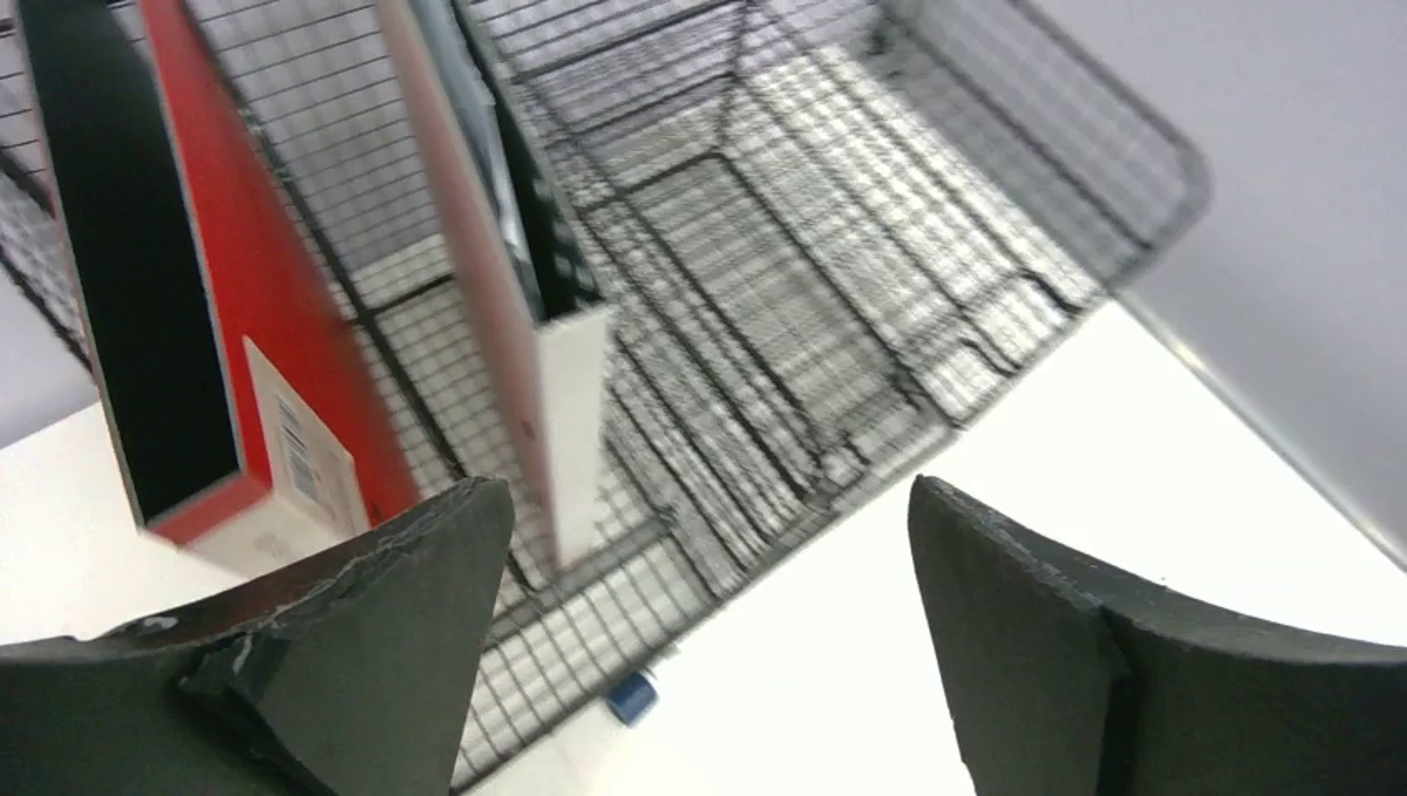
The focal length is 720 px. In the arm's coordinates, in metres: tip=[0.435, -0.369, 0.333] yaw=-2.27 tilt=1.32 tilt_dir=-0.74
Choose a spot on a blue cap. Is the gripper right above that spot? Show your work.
Blue cap: pixel (631, 697)
Where the gripper would land: (623, 656)
Gap right in the picture ≈ 0.005 m
Gap up in the picture ≈ -0.023 m
Picture right, in the arm's axes = (cos(yaw), sin(yaw)) = (cos(-2.27), sin(-2.27)) = (-0.644, -0.765)
Picture up, in the arm's axes = (-sin(yaw), cos(yaw)) = (0.765, -0.644)
Move = gap right * picture right + gap up * picture up = 0.005 * (-0.644, -0.765) + (-0.023) * (0.765, -0.644) = (-0.021, 0.011) m
Goal = tip + move = (0.435, -0.369) + (-0.021, 0.011) = (0.414, -0.358) m
Length of the move = sqrt((-0.021)^2 + 0.011^2) = 0.024 m
Lined up (within 0.02 m)? 0.024 >= 0.02, so no
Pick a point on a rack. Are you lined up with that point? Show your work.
Rack: pixel (797, 299)
Where the gripper would land: (623, 656)
Gap right in the picture ≈ 0.115 m
Gap up in the picture ≈ 0.259 m
Picture right, in the arm's axes = (cos(yaw), sin(yaw)) = (cos(-2.27), sin(-2.27)) = (-0.644, -0.765)
Picture up, in the arm's axes = (-sin(yaw), cos(yaw)) = (0.765, -0.644)
Move = gap right * picture right + gap up * picture up = 0.115 * (-0.644, -0.765) + 0.259 * (0.765, -0.644) = (0.124, -0.255) m
Goal = tip + move = (0.435, -0.369) + (0.124, -0.255) = (0.559, -0.624) m
Length of the move = sqrt(0.124^2 + (-0.255)^2) = 0.284 m
Lined up (within 0.02 m)? 0.284 >= 0.02, so no
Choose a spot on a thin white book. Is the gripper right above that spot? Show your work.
Thin white book: pixel (556, 398)
Where the gripper would land: (623, 656)
Gap right in the picture ≈ -0.033 m
Gap up in the picture ≈ 0.032 m
Picture right, in the arm's axes = (cos(yaw), sin(yaw)) = (cos(-2.27), sin(-2.27)) = (-0.644, -0.765)
Picture up, in the arm's axes = (-sin(yaw), cos(yaw)) = (0.765, -0.644)
Move = gap right * picture right + gap up * picture up = -0.033 * (-0.644, -0.765) + 0.032 * (0.765, -0.644) = (0.046, 0.005) m
Goal = tip + move = (0.435, -0.369) + (0.046, 0.005) = (0.481, -0.364) m
Length of the move = sqrt(0.046^2 + 0.005^2) = 0.046 m
Lined up (within 0.02 m)? 0.046 >= 0.02, so no
